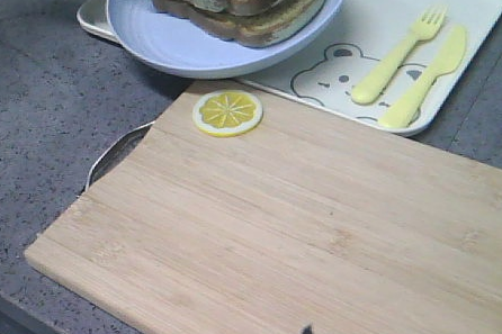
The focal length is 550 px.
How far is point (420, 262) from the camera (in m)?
0.361
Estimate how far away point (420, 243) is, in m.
0.370
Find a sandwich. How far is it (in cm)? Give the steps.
Location: (256, 17)
Edge pixels: (175, 16), (314, 16)
Size in the image = 314 − 175 = 139 px
Real size ≈ 13.3 cm
Depth = focal length × real size ÷ size in the image = 550 × 13.3 ÷ 139 = 52.6 cm
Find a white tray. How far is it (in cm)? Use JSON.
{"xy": [376, 15], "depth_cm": 55.8}
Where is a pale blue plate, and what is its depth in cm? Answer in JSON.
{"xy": [161, 39], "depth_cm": 53.8}
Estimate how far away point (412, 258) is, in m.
0.364
